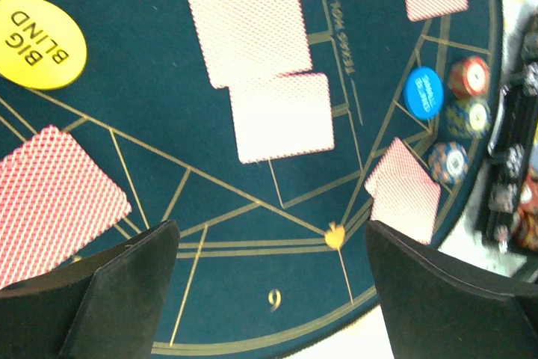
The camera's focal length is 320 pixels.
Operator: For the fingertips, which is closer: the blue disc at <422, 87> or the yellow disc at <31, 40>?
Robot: yellow disc
